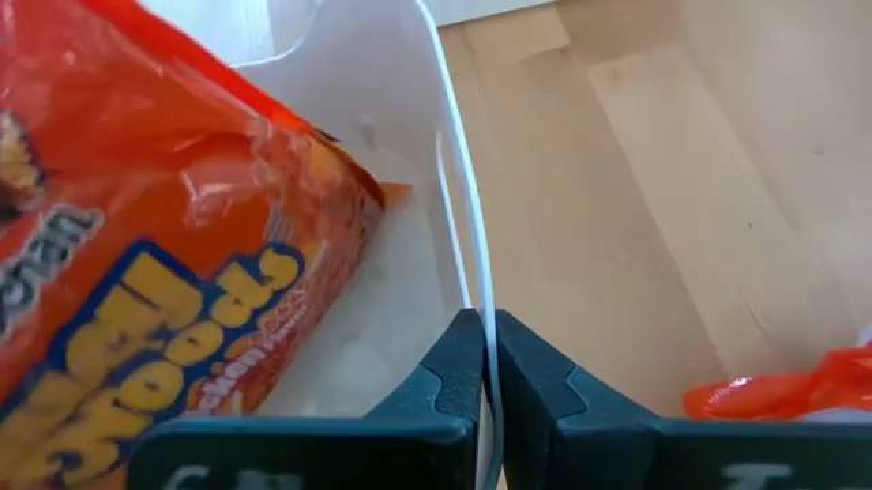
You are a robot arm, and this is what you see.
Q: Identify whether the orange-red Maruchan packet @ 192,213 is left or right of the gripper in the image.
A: Left.
